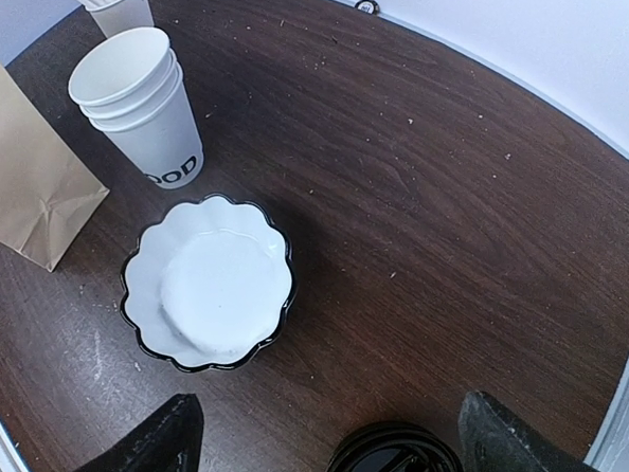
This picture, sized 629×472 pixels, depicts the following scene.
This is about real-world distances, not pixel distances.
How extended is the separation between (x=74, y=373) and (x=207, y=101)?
32.7 cm

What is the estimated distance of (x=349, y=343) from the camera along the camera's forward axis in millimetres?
273

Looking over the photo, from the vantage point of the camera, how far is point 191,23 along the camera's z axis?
0.471 meters

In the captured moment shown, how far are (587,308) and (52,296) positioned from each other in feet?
1.731

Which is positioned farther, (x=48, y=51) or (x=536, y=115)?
(x=48, y=51)

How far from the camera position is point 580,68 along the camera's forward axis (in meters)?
0.328

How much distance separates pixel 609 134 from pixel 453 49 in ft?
0.817

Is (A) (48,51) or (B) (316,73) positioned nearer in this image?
(B) (316,73)

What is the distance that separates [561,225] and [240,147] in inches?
13.32

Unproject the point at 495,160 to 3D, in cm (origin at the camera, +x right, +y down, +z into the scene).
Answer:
(18.8, -7.8, 33.6)

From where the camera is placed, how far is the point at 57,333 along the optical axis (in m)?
0.284

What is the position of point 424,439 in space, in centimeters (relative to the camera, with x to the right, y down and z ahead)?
(6.5, 12.4, 18.7)

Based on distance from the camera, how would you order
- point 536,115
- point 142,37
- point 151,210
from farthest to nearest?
point 536,115
point 151,210
point 142,37

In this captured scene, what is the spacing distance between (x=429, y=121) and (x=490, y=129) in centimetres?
7.2

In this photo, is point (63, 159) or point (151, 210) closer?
point (63, 159)

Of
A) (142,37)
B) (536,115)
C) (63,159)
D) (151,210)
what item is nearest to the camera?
(142,37)

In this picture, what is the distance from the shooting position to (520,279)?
0.284 metres

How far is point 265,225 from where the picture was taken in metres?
0.276

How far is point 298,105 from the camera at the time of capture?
14.85 inches

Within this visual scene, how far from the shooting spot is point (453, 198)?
32.0 centimetres

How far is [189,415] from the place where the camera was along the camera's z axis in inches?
3.59

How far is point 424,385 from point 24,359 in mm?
384

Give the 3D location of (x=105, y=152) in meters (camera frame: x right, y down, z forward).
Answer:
(-0.249, -0.097, 0.370)
